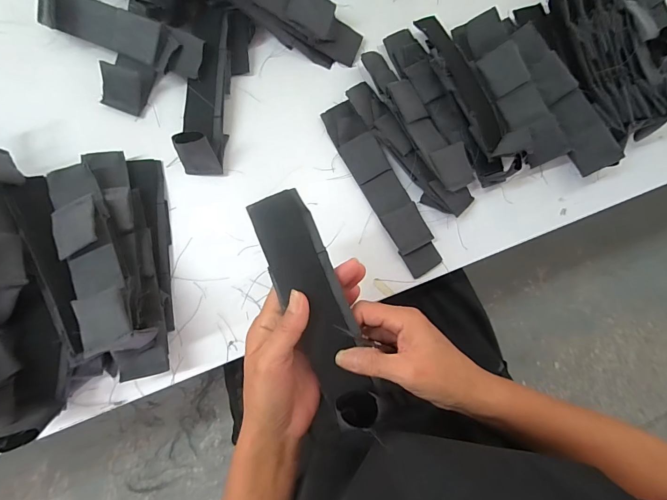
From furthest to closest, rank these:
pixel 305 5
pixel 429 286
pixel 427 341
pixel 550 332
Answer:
pixel 550 332 > pixel 429 286 > pixel 305 5 > pixel 427 341

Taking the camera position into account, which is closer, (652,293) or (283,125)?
(283,125)

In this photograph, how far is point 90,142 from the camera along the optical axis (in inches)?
17.03

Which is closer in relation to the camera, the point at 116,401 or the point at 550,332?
the point at 116,401

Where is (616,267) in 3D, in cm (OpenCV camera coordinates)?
(99.9, 5.9, 127.9)

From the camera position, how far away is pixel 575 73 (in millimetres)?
442

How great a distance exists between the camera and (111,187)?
395 mm

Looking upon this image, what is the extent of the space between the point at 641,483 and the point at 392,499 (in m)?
0.21

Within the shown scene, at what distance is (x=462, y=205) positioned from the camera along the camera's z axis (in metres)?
0.43

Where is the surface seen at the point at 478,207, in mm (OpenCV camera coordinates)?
(181, -54, 451)

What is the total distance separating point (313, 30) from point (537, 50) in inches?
10.84

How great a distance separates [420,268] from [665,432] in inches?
53.98

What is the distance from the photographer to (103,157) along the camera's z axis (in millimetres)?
395

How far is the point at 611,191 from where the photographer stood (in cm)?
48.1

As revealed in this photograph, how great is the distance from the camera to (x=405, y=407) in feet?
1.02

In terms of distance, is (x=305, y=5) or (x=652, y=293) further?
(x=652, y=293)

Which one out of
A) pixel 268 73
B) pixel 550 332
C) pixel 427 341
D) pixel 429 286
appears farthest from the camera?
pixel 550 332

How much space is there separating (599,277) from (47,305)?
4.993 feet

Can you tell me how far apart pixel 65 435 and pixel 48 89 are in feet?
3.78

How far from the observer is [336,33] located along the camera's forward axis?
451mm

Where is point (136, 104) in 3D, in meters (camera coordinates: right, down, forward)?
(-0.232, -0.172, 0.424)

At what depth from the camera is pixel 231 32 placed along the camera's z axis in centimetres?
42.4

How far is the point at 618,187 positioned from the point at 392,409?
435 mm
